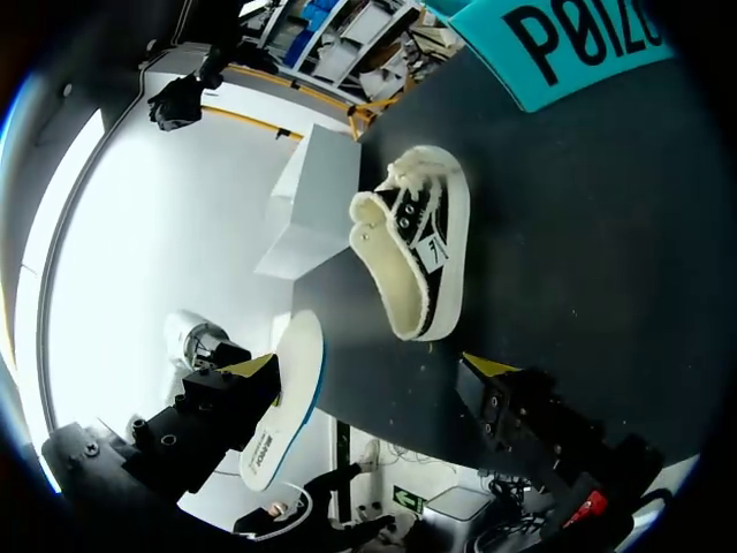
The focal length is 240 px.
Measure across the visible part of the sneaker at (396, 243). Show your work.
Real span ≈ 13.5 cm
Opposite edges: (350, 243), (465, 243)
Apparent span = 465 - 350 = 115 px
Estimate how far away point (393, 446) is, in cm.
120.1
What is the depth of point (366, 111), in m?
1.918
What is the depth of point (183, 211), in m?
1.229
